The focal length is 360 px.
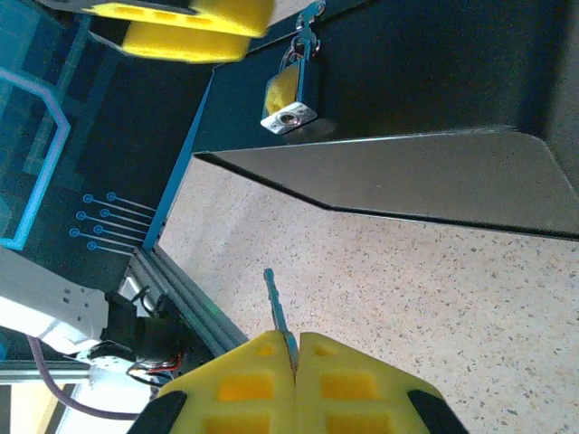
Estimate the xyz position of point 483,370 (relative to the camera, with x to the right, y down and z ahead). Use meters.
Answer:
(0.134, 0.104, 0.244)

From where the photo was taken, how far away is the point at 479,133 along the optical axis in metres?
0.116

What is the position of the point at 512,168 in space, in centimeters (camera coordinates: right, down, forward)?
(8.8, -2.1, 13.9)

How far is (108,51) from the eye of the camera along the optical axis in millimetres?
653

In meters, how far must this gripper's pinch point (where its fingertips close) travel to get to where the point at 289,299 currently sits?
0.308

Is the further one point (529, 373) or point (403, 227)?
point (403, 227)

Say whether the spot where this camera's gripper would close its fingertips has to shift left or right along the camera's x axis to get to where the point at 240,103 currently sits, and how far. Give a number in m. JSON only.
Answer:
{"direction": "left", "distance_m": 0.035}

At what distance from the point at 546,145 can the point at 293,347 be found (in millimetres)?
104

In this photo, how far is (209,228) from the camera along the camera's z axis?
572mm

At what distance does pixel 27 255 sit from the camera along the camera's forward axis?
2.189 feet

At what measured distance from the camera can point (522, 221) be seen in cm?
22.1

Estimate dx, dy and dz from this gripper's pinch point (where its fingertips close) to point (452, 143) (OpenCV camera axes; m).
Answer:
(0.058, -0.063, 0.037)

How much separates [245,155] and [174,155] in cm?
60.5

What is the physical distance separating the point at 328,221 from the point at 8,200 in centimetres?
59.5

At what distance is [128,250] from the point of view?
2.553 ft

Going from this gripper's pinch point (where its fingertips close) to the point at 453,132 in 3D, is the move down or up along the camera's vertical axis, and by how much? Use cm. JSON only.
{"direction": "up", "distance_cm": 6.5}

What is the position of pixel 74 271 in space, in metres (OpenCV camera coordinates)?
(-0.446, 0.105, 0.724)

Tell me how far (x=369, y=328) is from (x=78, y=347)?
0.333m

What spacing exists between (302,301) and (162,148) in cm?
53.7

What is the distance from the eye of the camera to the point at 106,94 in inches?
26.41

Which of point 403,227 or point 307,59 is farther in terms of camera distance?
point 403,227

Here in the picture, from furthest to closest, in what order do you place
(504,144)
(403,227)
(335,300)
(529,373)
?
(335,300), (403,227), (529,373), (504,144)

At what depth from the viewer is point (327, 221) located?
1.279ft

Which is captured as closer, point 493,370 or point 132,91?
point 493,370

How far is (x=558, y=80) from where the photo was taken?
10.7cm

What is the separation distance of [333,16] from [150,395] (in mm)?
580

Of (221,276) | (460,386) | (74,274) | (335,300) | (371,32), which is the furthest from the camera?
(74,274)
